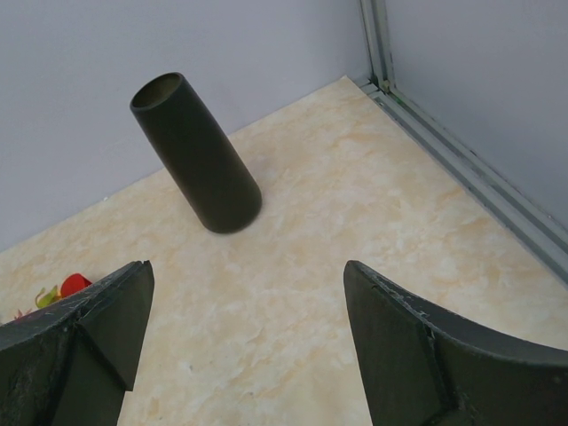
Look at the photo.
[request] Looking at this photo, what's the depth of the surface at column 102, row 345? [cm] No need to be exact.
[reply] roughly 10 cm
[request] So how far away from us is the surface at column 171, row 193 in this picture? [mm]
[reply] roughly 650 mm
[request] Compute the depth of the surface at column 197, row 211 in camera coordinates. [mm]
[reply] roughly 530 mm
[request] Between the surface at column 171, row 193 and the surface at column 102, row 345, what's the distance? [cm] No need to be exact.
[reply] roughly 58 cm
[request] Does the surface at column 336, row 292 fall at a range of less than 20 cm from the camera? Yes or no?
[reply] no
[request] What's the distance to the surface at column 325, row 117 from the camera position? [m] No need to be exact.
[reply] roughly 0.64 m
